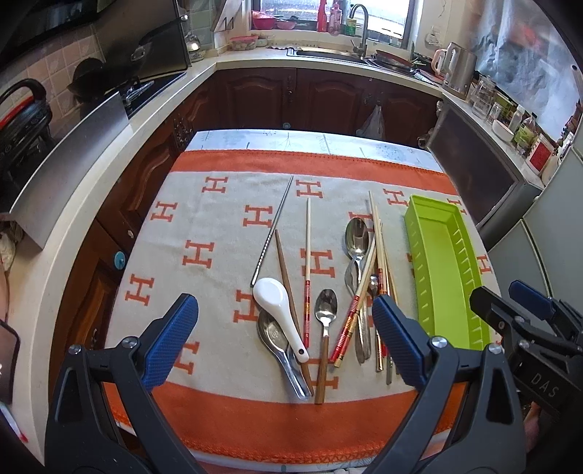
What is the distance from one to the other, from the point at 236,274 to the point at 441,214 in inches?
15.21

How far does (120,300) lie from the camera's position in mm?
259

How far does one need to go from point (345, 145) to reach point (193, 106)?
21.62 inches

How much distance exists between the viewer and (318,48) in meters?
1.05

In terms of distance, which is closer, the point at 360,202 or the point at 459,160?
the point at 360,202

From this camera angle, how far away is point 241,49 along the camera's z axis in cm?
90.5

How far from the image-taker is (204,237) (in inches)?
13.15

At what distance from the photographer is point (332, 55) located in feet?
3.05

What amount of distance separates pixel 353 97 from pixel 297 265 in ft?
2.98

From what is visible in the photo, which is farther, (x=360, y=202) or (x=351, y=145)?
(x=351, y=145)

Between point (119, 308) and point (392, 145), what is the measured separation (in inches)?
27.66

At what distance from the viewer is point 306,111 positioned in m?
0.94

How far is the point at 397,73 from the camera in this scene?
79.4cm

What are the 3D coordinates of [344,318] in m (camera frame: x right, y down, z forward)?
(0.076, 0.116, 0.268)

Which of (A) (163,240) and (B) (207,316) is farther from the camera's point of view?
(A) (163,240)

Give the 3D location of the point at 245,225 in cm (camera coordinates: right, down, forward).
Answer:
(-6.4, -0.5, 35.0)

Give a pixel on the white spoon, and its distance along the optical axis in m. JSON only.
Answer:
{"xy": [279, 310], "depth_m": 0.254}

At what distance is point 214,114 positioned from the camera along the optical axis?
87.5 centimetres
